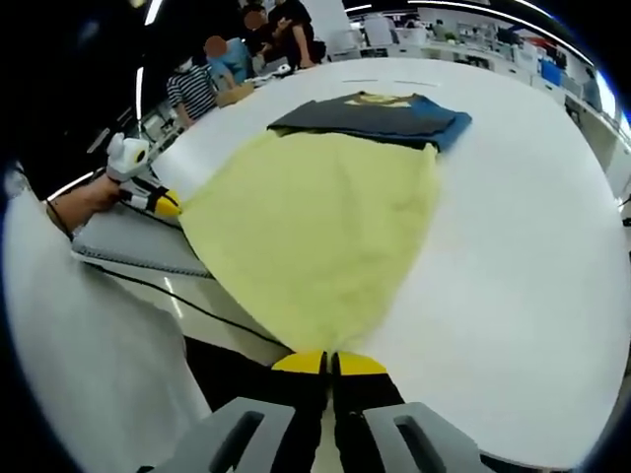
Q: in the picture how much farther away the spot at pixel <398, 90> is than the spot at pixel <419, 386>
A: 240mm behind.
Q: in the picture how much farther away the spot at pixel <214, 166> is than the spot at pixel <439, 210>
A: 212mm behind.
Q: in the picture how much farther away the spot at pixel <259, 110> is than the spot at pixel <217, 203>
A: 264mm behind.
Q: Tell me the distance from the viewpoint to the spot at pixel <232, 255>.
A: I'd estimate 194mm.
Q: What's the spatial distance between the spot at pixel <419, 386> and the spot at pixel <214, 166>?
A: About 473mm.
